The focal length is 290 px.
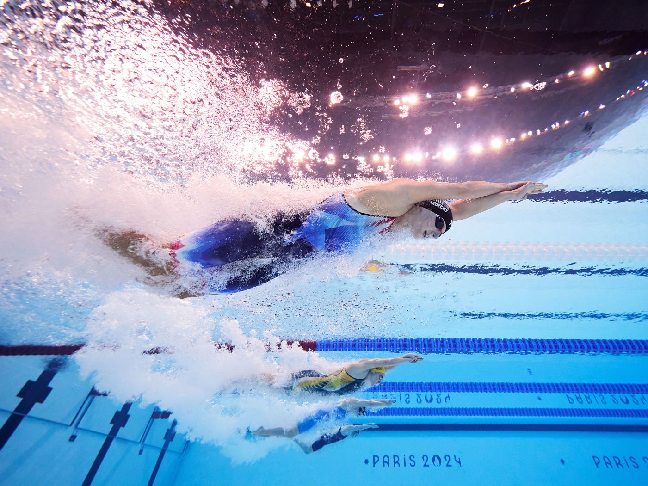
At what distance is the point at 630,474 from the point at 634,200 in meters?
4.40

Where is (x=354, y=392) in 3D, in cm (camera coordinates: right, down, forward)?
(44, 216, 416)

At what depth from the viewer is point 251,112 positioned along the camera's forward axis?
2.71 meters

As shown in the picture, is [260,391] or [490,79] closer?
[490,79]

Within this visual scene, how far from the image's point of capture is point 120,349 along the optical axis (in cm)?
439

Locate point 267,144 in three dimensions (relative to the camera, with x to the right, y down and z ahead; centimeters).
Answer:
(-59, -102, 302)

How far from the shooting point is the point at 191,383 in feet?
14.9

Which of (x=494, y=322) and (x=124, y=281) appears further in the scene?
(x=494, y=322)

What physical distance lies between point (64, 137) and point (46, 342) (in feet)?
11.4

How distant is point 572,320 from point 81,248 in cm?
687

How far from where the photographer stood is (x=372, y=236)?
231 centimetres

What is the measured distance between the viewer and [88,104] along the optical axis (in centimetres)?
254

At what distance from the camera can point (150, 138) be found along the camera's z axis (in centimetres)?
283

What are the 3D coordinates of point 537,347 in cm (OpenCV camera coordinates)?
(356, 173, 476)

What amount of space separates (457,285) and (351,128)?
8.97ft

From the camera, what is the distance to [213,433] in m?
5.19

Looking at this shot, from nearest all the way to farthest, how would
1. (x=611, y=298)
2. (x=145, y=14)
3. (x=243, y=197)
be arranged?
(x=145, y=14) < (x=243, y=197) < (x=611, y=298)

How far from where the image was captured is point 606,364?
5.51 metres

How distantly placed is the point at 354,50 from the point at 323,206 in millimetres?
1198

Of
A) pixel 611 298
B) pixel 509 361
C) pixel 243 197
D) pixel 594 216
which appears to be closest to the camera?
pixel 243 197

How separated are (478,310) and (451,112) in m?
3.36

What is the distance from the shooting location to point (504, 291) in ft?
13.9

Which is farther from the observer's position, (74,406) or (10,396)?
(74,406)
